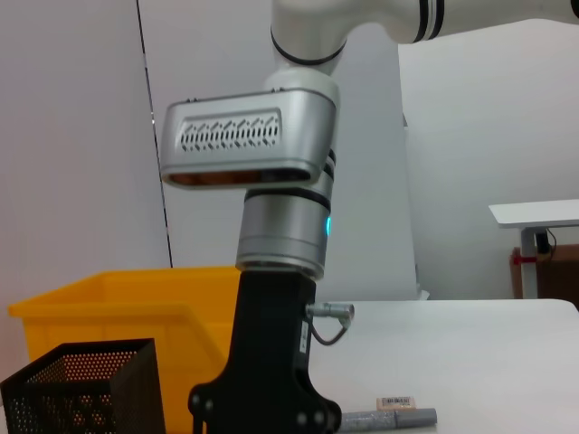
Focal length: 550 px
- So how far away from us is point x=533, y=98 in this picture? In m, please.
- 2.224 m.
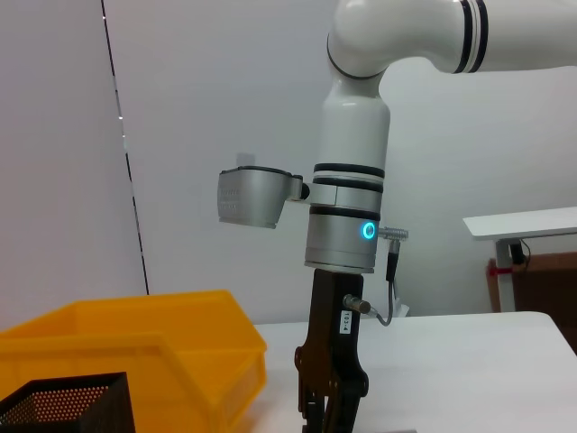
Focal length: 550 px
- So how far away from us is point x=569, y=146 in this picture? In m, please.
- 2.230 m.
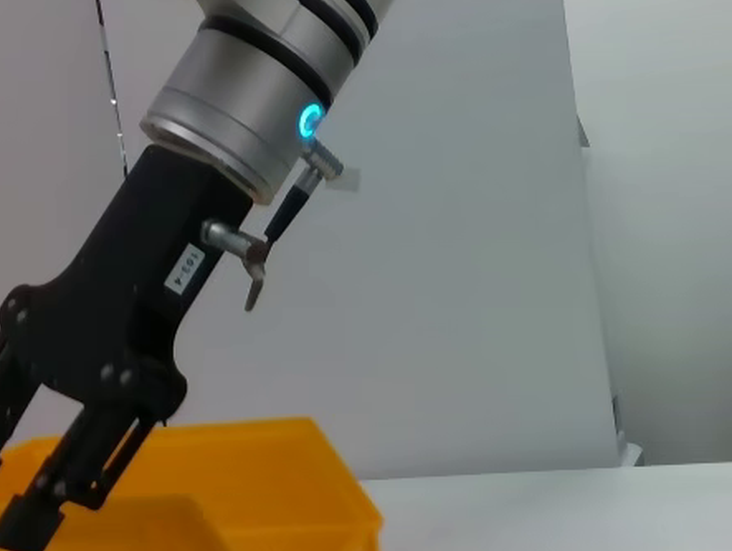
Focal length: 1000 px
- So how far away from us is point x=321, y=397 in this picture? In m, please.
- 0.864 m.
